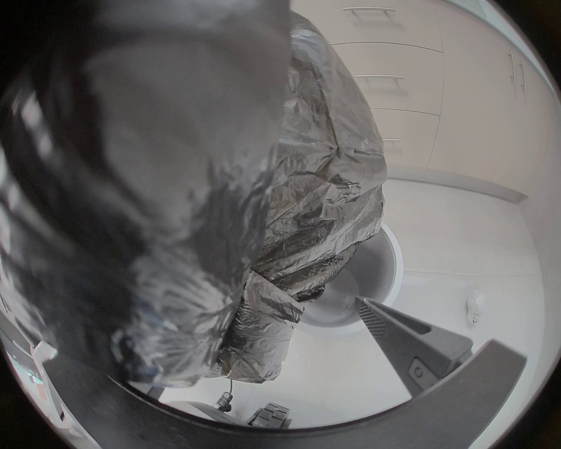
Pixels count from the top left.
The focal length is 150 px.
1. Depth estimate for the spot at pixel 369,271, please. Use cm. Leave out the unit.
30.0
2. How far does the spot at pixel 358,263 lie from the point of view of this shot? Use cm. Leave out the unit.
35.0
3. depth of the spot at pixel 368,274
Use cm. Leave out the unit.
30.9
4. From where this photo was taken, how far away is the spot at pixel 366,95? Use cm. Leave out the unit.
35.9
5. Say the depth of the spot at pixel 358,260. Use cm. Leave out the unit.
34.4
